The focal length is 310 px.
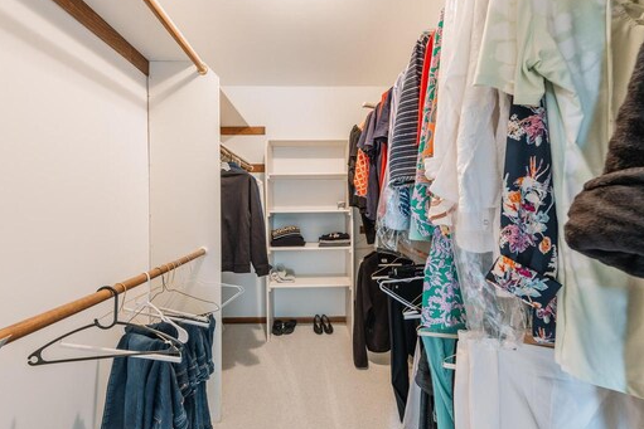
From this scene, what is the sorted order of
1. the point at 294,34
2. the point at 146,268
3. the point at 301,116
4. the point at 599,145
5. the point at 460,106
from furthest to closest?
the point at 301,116 → the point at 294,34 → the point at 146,268 → the point at 460,106 → the point at 599,145

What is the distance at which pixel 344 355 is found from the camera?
229 centimetres

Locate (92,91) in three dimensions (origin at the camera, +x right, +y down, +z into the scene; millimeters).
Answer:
(-834, -449, 1087)

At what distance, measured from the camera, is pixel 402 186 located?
3.84 feet

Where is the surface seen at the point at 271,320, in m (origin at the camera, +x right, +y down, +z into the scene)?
(-0.43, 0.91, 2.63)

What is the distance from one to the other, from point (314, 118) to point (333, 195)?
724 millimetres

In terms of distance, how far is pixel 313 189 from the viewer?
284 cm

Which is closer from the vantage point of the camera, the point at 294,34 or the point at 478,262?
the point at 478,262

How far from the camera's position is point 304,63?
232 centimetres

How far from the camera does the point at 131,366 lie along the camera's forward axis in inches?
34.1

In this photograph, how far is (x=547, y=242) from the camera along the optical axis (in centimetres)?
59

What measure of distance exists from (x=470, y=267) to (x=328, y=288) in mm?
2156

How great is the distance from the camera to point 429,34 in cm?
108

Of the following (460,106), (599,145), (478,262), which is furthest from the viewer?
(478,262)

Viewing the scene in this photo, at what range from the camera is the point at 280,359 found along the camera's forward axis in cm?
223

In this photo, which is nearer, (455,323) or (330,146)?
(455,323)

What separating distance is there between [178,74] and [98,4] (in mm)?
424

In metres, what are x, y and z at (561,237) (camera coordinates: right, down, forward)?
(0.47, 0.04, 0.61)

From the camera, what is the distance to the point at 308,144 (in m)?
2.73

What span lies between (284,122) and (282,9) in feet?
3.74

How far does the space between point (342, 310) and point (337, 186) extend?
45.8 inches

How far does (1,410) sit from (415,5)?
2297mm

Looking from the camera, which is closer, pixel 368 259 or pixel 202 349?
pixel 202 349
